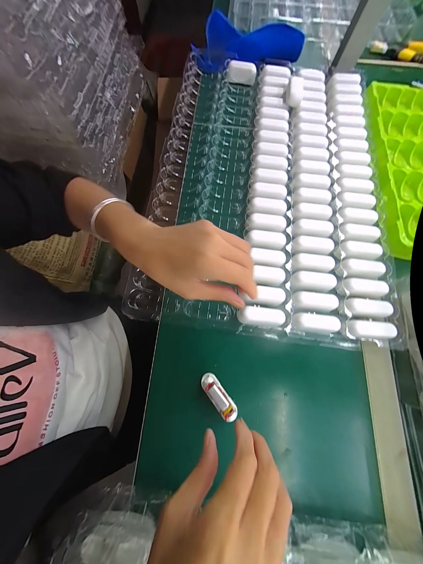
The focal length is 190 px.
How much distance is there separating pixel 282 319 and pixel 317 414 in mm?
289

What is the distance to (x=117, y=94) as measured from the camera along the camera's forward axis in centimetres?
71.6

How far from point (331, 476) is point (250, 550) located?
1.004 feet

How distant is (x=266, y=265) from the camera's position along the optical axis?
0.288 metres

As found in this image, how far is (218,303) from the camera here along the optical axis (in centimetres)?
29.0

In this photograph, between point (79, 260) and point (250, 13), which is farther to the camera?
point (79, 260)

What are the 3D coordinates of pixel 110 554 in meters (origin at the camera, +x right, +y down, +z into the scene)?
(-0.100, 0.268, 0.189)

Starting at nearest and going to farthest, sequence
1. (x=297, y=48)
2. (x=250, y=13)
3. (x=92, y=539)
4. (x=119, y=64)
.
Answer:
(x=92, y=539) → (x=297, y=48) → (x=250, y=13) → (x=119, y=64)

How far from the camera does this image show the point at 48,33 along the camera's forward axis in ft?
1.436

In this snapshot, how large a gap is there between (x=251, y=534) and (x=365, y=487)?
12.55 inches

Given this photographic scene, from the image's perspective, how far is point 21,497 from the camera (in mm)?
153

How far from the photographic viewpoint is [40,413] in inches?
7.94

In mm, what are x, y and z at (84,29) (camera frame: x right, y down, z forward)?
(-337, -671, 510)

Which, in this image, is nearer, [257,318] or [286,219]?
[257,318]

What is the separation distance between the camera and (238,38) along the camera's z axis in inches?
17.20

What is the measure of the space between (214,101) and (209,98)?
21 mm

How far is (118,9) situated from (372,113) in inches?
36.51

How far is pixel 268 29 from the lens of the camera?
0.439m

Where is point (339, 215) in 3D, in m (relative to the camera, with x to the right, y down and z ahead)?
(0.212, -0.111, 0.317)

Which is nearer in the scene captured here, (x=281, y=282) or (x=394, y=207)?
(x=281, y=282)

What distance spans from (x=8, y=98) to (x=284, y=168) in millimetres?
700

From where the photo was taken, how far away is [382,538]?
8.22 inches

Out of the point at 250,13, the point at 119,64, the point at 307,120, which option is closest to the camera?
the point at 307,120
